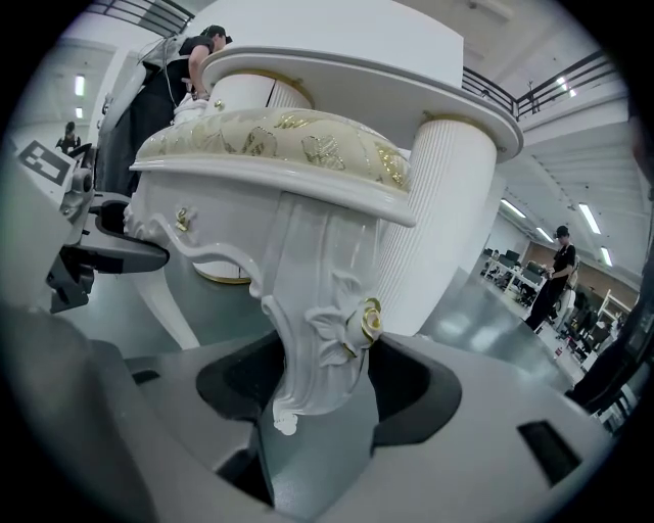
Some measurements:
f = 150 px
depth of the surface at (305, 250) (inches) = 3.8
